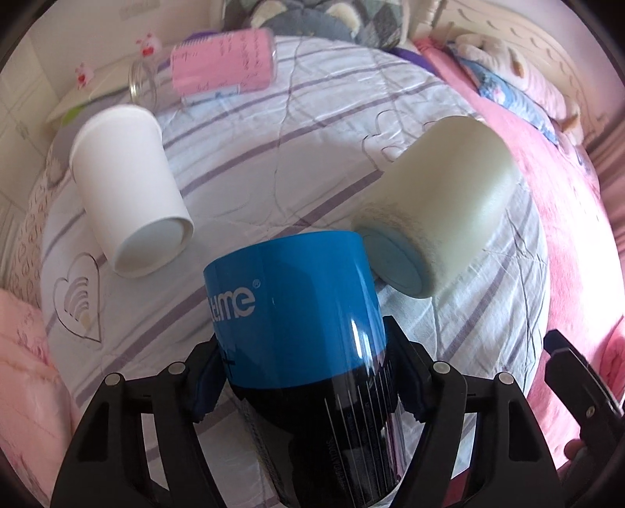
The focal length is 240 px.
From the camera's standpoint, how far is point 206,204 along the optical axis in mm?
148

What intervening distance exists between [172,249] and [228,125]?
118 mm

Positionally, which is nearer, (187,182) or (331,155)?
(187,182)

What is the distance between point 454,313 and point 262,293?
0.136 meters

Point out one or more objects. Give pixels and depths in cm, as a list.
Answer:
- pale green cup [441, 195]: 9.5 cm
- blue cup [293, 309]: 6.9 cm
- pink measuring cup [223, 63]: 14.5 cm
- white paper cup [129, 188]: 9.1 cm
- striped quilt [313, 129]: 18.1 cm

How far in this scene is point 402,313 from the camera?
138 mm

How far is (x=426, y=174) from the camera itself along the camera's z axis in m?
0.101

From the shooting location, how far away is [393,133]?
0.623 ft

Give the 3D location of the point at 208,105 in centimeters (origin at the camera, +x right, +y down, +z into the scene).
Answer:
(-9.5, -14.5, 18.3)

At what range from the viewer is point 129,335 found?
0.115 m

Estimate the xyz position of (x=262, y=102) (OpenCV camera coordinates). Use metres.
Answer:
(-0.042, -0.145, 0.189)

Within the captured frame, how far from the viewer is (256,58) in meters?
0.151

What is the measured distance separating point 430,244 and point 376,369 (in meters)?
0.055

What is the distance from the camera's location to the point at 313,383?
2.59 inches

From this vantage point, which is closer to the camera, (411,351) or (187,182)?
(411,351)

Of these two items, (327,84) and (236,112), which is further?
(327,84)

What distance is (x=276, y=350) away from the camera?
68mm

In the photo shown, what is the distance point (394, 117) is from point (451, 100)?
0.457 feet
